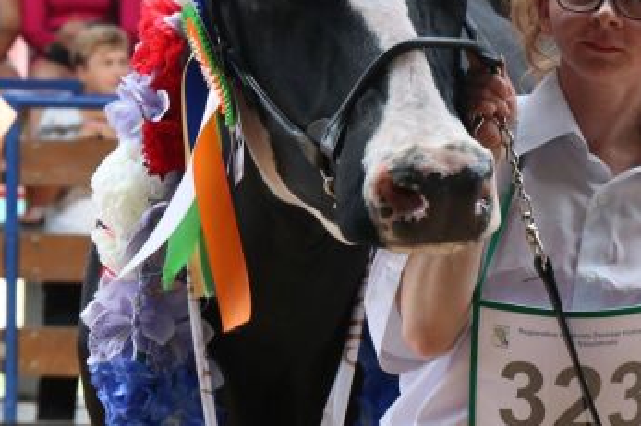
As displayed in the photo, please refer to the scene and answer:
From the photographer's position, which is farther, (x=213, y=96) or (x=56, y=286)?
(x=56, y=286)

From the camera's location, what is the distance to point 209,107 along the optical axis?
5.23m

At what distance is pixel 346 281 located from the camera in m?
5.41

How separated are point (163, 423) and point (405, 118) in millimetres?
1475

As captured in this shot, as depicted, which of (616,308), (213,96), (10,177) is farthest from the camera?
(10,177)

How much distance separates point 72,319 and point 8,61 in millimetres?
1456

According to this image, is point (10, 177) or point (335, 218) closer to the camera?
point (335, 218)

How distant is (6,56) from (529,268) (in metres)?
11.0

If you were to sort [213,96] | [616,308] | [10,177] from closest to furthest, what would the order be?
[616,308]
[213,96]
[10,177]

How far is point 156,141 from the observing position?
18.8 ft

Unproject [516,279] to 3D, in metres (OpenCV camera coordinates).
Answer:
(0.23, 0.08, 4.19)

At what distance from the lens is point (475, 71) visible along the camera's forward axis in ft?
14.5

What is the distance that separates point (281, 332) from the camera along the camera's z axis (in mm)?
5488

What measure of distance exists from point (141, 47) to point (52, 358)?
8.23 meters

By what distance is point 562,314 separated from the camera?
4073 mm

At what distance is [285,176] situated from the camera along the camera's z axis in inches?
195

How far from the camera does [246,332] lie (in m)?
5.54

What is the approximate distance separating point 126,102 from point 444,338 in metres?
1.88

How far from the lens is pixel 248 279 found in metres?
5.35

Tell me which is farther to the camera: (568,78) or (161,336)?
(161,336)

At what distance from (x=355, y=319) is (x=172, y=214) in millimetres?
330

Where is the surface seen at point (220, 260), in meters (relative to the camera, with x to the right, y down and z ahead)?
(-0.15, 0.07, 5.28)

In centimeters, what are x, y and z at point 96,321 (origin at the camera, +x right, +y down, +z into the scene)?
(-36, 18, 574)
